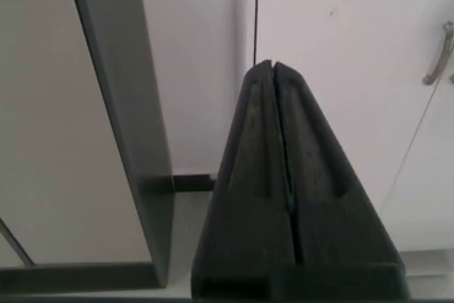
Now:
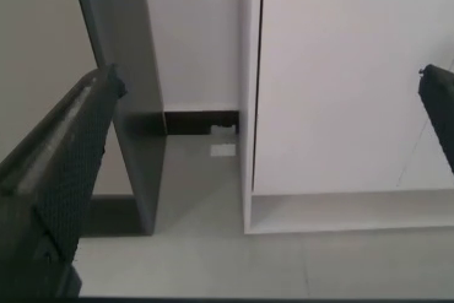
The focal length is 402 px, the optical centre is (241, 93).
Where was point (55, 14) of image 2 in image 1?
[96, 154]
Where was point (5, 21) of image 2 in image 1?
[59, 159]
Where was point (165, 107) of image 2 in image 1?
[173, 171]
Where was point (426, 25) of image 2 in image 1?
[373, 155]
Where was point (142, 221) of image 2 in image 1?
[159, 279]
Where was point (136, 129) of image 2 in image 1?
[153, 211]
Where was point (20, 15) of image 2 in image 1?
[70, 155]
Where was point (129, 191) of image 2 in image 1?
[148, 260]
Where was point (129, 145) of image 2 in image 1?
[149, 228]
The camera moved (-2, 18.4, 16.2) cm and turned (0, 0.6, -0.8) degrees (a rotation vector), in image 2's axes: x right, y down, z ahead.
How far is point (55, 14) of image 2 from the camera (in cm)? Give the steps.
Match in image 1: (96, 154)
Lens distortion: small
Corrected for the turn = (96, 154) rotated by (0, -0.6, 0.8) degrees = (90, 152)
Disparity in y = 152 - 14 = 138 px
Pixels from centre = 152 - 93 = 59 px
Depth = (focal length * move down - pixels from centre * move ahead) / disparity = (402 * 18.4 - 59 * 16.2) / 138 = (7396.8 - 955.8) / 138 = 6441 / 138 = 46.7 cm
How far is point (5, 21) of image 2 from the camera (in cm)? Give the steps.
Match in image 1: (59, 159)
Lens distortion: small
Corrected for the turn = (59, 159) rotated by (0, -0.6, 0.8) degrees = (53, 157)
Disparity in y = 157 - 21 = 136 px
Pixels from centre = 157 - 93 = 64 px
Depth = (focal length * move down - pixels from centre * move ahead) / disparity = (402 * 18.4 - 64 * 16.2) / 136 = (7396.8 - 1036.8) / 136 = 6360 / 136 = 46.8 cm
